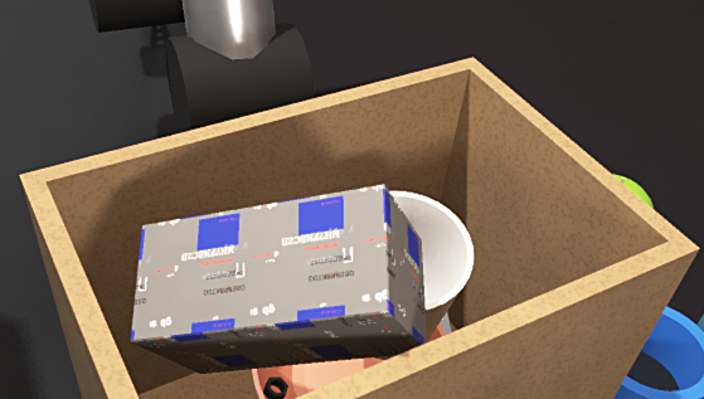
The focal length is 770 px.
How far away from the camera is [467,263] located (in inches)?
16.90

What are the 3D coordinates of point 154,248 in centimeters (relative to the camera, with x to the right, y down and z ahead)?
(-9.8, 2.4, 37.9)

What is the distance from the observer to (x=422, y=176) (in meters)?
0.569

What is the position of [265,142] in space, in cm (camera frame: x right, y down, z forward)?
(-5.3, -3.4, 46.8)

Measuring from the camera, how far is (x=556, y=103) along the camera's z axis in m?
0.897

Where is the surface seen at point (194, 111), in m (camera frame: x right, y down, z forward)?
(-0.126, -0.070, 0.615)

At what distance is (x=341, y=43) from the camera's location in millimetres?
957

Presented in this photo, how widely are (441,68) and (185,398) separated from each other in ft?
0.981

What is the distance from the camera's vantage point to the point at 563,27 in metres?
1.032

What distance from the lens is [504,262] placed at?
0.548 m

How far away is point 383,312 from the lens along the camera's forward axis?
32.6 centimetres

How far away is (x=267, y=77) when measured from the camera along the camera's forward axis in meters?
0.631

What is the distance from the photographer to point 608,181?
0.444m
